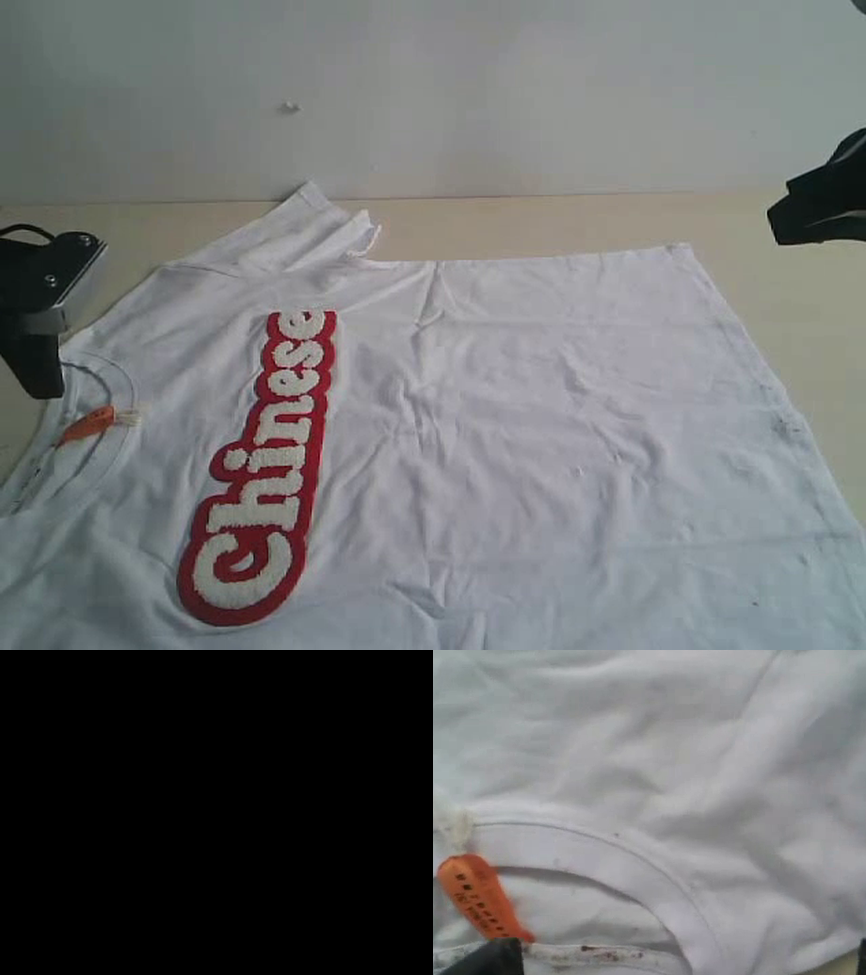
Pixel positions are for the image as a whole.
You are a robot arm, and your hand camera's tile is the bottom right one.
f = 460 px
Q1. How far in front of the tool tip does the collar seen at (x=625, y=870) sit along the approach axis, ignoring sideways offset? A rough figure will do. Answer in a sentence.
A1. The along-axis distance from the fingertips to the collar seen at (x=625, y=870) works out to 4 inches.

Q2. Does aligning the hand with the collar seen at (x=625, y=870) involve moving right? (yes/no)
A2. no

